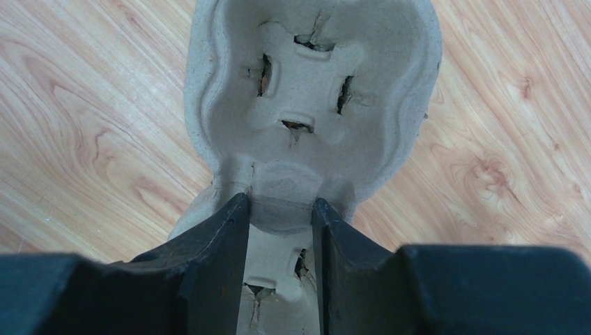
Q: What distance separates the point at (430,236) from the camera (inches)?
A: The point at (430,236) sits about 9.7in away.
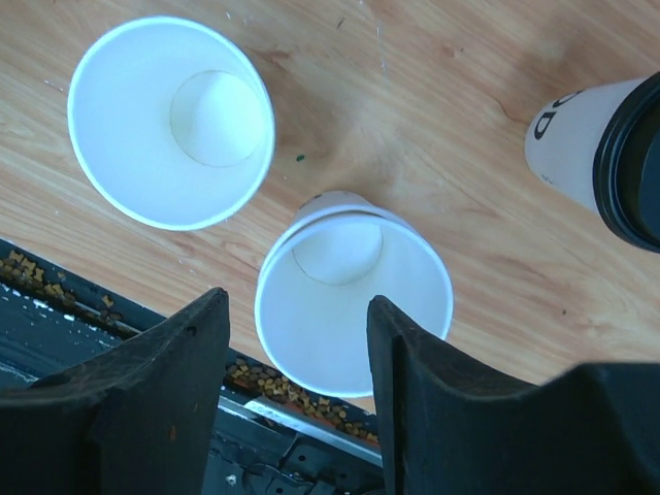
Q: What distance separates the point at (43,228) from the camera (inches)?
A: The point at (43,228) sits about 12.0in away.
